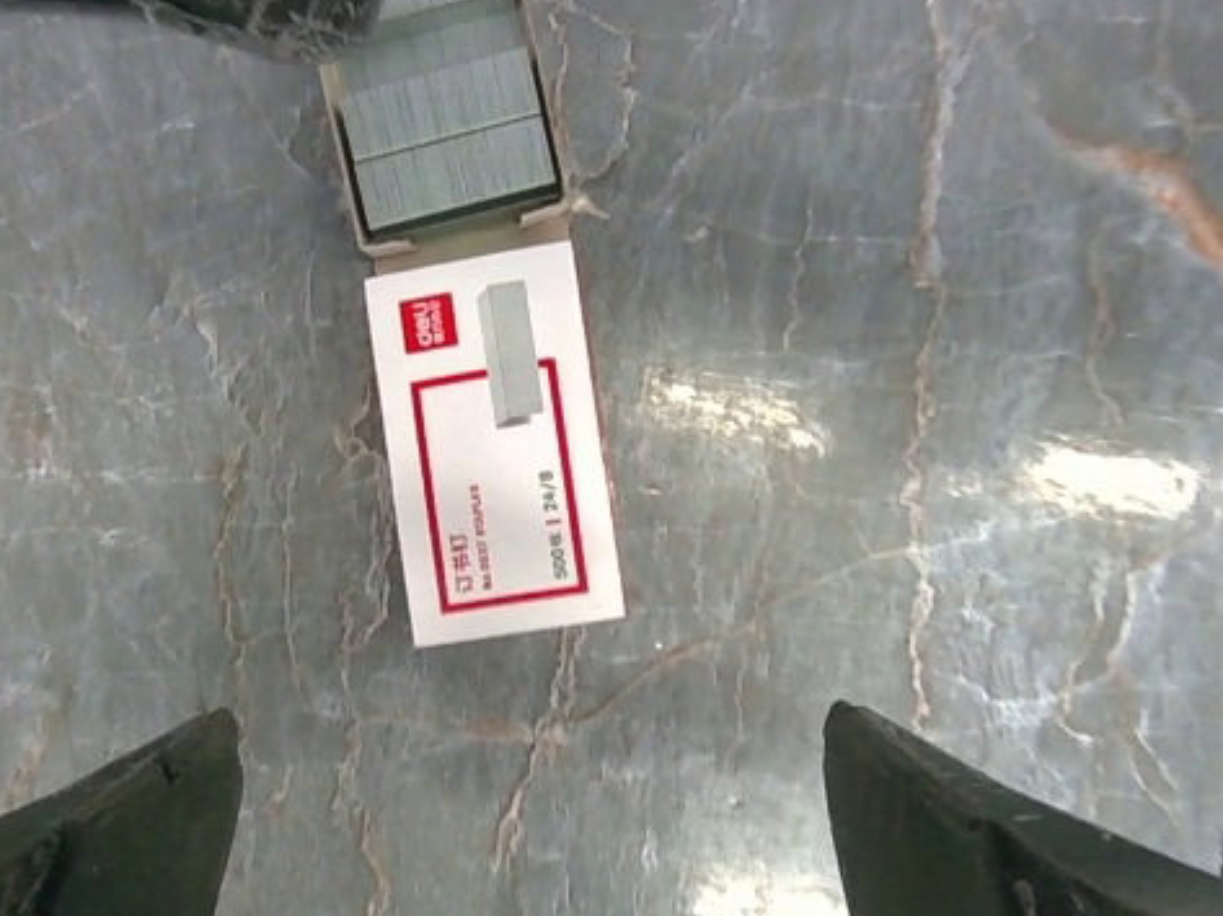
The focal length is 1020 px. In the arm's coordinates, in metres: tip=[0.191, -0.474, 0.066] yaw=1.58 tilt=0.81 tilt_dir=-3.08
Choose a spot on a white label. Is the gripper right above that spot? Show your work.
White label: pixel (502, 505)
Where the gripper would land: (547, 687)
Gap right in the image ~ -0.007 m
Gap up in the image ~ 0.035 m
Image right, in the arm's axes = (cos(yaw), sin(yaw)) = (cos(1.58), sin(1.58)) = (-0.009, 1.000)
Image up, in the arm's axes = (-sin(yaw), cos(yaw)) = (-1.000, -0.009)
Move = gap right * image right + gap up * image up = -0.007 * (-0.009, 1.000) + 0.035 * (-1.000, -0.009) = (-0.035, -0.007) m
Target = tip + move = (0.191, -0.474) + (-0.035, -0.007) = (0.156, -0.481) m
Distance to move = sqrt((-0.035)**2 + (-0.007)**2) = 0.036 m
Lined up (within 0.02 m)? 0.036 >= 0.02, so no
